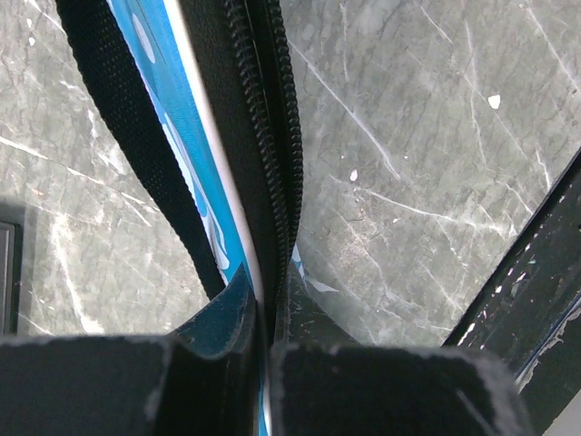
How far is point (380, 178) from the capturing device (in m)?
0.278

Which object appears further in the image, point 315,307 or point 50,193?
point 50,193

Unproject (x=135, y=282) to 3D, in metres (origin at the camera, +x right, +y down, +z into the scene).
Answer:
(-0.118, 0.049, 0.298)

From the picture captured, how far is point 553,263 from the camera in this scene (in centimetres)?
29.8

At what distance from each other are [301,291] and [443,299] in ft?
0.767

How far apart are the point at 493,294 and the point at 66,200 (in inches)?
12.95

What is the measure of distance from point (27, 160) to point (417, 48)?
0.901 ft

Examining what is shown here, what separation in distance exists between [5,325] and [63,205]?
10.1 cm

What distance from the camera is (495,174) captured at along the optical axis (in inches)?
10.99

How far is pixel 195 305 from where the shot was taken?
30.5cm

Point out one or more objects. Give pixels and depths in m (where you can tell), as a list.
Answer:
- blue bag (180, 136)
- table (417, 136): 0.270 m

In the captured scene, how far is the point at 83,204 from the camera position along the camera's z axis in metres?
0.280

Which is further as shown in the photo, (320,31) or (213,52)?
(320,31)

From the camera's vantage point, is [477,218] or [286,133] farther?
[477,218]

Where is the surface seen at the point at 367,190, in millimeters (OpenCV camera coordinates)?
(55, -20, 281)

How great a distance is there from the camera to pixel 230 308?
0.310 ft

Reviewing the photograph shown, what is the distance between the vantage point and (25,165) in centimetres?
27.1

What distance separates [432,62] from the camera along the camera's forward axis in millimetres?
257
